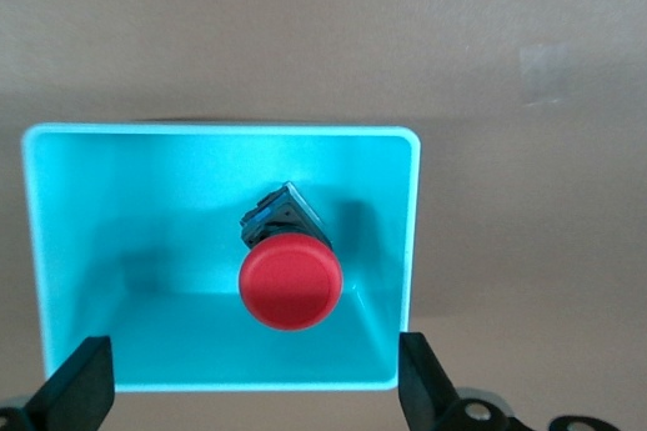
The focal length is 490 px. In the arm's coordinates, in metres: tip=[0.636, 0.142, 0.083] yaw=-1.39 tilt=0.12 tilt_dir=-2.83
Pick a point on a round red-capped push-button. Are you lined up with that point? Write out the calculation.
Round red-capped push-button: pixel (287, 284)
Going straight down, the gripper lands at: (260, 322)
Offset right in the picture ≈ 0.011 m
Offset up in the picture ≈ 0.015 m
Picture right, in the arm's axes = (cos(yaw), sin(yaw)) = (cos(-1.39), sin(-1.39)) = (0.180, -0.984)
Picture up, in the arm's axes = (-sin(yaw), cos(yaw)) = (0.984, 0.180)
Move = offset right × picture right + offset up × picture up = 0.011 × (0.180, -0.984) + 0.015 × (0.984, 0.180) = (0.017, -0.008) m
Goal = tip + move = (0.636, 0.142) + (0.017, -0.008) = (0.653, 0.134) m
Length of the move = √(0.017² + (-0.008)²) = 0.019 m
Lined up (within 0.02 m)? 0.019 < 0.02, so yes
